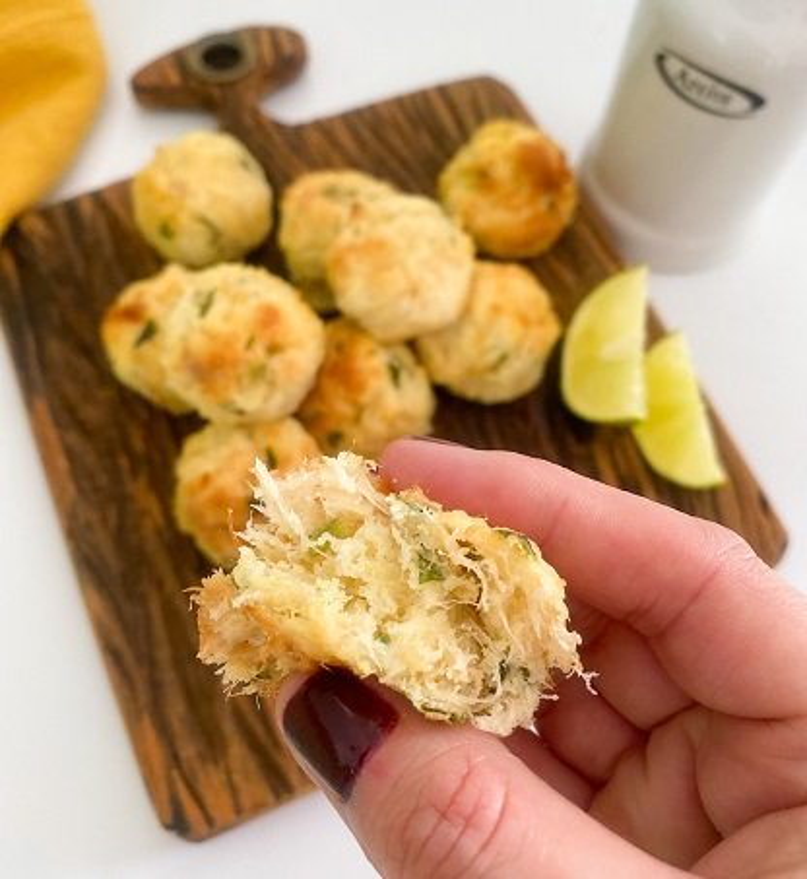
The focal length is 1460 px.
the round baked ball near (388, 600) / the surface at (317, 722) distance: 1.7cm
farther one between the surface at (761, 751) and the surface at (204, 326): the surface at (204, 326)
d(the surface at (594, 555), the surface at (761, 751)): 3.3cm
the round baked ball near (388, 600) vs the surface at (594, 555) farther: the surface at (594, 555)
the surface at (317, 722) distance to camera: 17.1cm
